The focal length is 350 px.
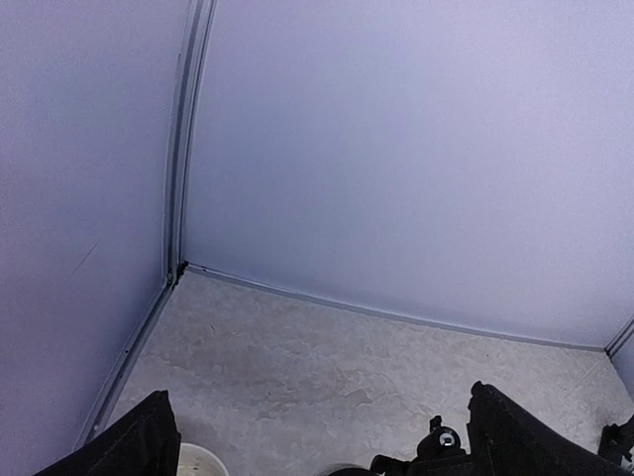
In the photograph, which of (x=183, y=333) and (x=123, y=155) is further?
(x=183, y=333)

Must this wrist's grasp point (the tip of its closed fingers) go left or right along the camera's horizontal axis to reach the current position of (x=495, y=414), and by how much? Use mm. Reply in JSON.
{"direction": "right", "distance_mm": 46}

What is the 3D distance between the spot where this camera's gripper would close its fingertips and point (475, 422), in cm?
4.6

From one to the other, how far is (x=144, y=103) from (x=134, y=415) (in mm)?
410

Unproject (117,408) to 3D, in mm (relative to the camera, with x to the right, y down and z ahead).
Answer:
(-260, 219, 366)

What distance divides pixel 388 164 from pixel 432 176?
0.249 feet

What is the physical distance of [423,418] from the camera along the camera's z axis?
18.74 inches

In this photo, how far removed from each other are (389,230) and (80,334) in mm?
497

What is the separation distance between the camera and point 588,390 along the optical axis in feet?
1.93

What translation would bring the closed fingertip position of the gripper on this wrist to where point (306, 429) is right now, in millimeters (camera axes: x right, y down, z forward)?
(-16, 206, 329)

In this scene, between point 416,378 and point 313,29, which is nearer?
point 313,29

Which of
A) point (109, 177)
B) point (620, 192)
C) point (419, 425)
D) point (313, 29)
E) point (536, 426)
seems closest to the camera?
point (536, 426)

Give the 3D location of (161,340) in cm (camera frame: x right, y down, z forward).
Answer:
(-23.6, 15.4, 48.0)

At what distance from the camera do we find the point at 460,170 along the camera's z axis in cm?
53.3

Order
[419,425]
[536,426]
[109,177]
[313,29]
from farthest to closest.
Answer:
[419,425], [313,29], [109,177], [536,426]

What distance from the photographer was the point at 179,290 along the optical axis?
0.58m

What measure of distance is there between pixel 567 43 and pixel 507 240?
37.6cm

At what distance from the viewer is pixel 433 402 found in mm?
508

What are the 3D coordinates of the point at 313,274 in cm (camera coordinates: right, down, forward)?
(-0.8, 6.6, 65.0)

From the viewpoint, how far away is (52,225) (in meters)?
0.26

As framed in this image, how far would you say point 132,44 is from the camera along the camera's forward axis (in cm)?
30.1

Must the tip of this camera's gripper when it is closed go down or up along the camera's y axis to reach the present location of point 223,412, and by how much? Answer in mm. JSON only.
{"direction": "down", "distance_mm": 178}

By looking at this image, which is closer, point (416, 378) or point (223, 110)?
point (223, 110)

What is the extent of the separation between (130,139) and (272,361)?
1.221ft

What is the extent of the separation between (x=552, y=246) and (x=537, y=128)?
25.2cm

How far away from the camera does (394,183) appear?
552 millimetres

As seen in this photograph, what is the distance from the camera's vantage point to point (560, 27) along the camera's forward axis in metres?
0.39
